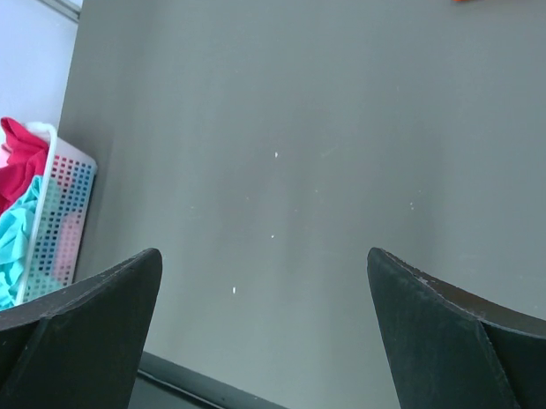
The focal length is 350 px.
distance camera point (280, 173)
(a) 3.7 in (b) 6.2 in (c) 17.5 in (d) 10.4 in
(c) 17.5 in
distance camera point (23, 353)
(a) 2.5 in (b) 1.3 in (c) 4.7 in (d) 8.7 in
(a) 2.5 in
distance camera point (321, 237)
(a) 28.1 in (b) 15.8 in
(b) 15.8 in
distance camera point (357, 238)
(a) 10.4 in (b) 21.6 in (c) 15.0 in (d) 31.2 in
(c) 15.0 in
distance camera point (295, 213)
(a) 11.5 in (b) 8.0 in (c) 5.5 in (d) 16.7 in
(d) 16.7 in
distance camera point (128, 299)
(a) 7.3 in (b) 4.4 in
(b) 4.4 in
